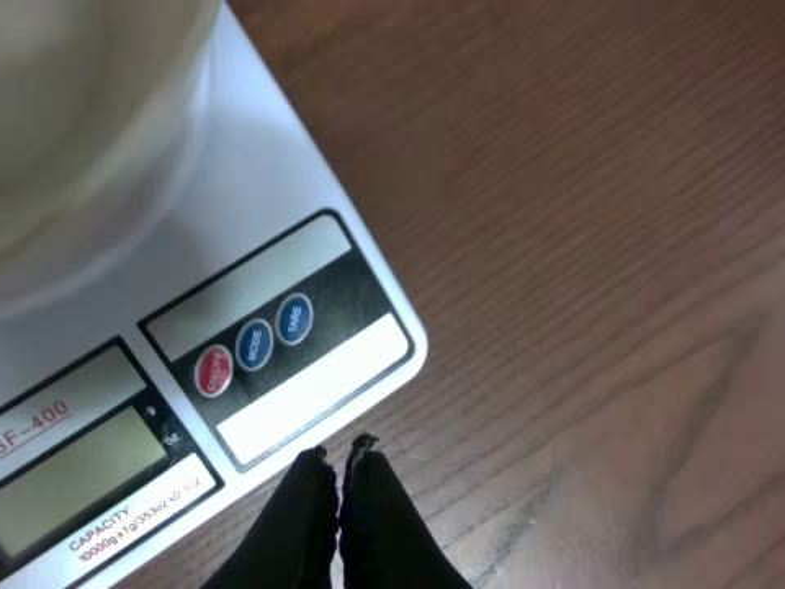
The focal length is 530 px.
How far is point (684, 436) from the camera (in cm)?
20.4
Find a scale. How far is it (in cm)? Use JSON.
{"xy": [58, 427], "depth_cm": 14.8}
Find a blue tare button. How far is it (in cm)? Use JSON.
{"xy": [295, 318], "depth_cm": 16.2}
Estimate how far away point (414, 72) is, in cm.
19.2
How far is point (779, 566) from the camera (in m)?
0.21
